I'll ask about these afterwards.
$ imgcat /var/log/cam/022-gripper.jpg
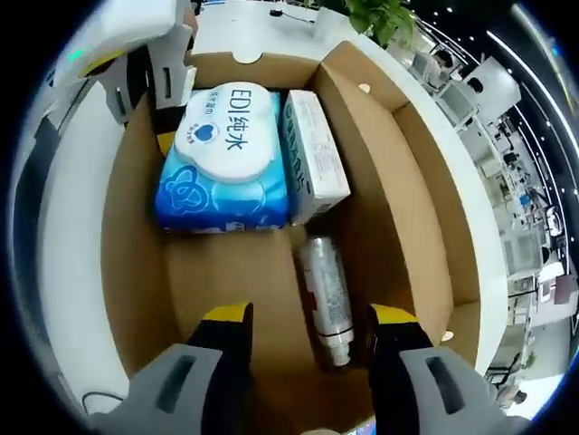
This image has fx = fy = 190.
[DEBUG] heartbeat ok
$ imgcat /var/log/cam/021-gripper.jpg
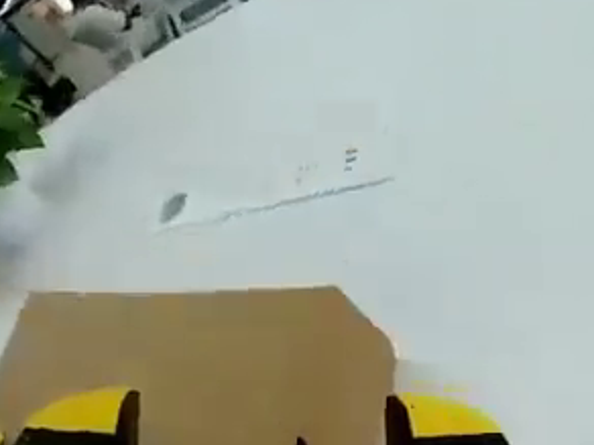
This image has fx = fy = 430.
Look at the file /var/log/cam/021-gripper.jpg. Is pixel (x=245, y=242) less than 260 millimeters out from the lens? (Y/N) N
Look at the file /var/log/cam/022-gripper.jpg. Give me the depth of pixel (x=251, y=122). 126 millimeters
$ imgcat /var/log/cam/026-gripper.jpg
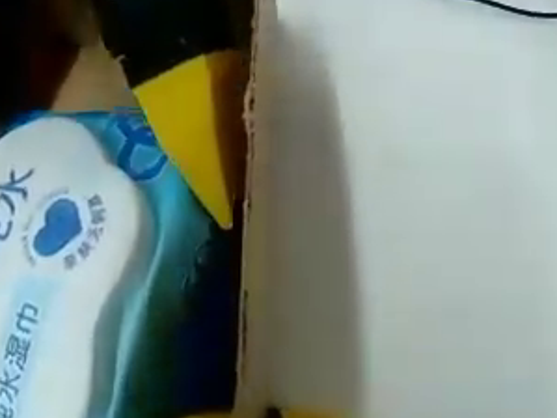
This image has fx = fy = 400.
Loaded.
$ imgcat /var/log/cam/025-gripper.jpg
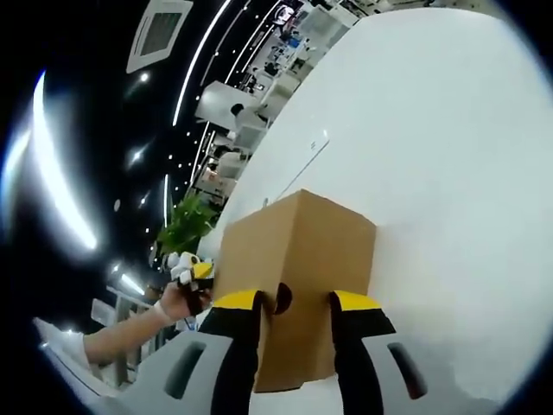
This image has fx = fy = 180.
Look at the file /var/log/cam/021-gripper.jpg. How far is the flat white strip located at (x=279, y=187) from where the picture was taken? 395 millimeters
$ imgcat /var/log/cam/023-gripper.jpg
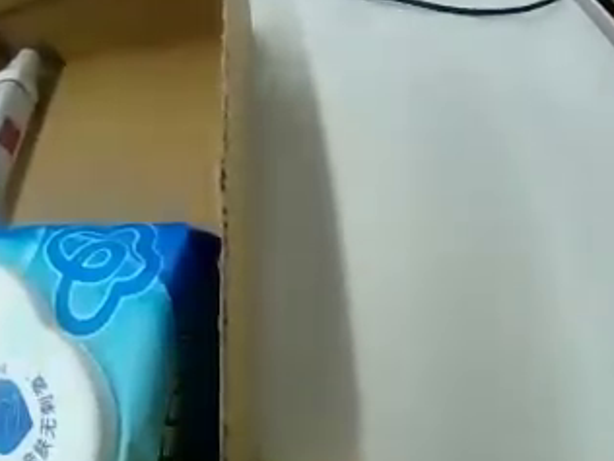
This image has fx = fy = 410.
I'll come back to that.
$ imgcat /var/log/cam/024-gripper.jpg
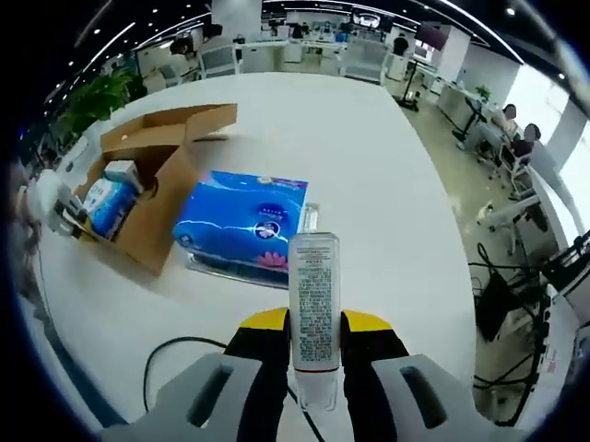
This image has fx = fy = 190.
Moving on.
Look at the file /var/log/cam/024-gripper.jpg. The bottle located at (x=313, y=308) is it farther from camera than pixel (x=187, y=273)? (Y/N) N
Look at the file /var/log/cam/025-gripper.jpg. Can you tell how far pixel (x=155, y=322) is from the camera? 268 millimeters
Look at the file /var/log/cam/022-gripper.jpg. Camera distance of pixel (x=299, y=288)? 160 millimeters
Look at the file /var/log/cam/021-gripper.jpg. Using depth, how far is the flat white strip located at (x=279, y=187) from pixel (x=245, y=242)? 61 millimeters
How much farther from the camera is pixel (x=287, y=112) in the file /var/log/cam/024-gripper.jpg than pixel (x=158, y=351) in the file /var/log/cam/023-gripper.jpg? 343 millimeters
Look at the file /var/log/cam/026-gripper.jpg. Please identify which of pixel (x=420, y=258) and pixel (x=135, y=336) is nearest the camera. pixel (x=135, y=336)
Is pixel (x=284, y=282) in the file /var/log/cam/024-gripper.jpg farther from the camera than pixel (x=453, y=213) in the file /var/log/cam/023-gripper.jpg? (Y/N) Y
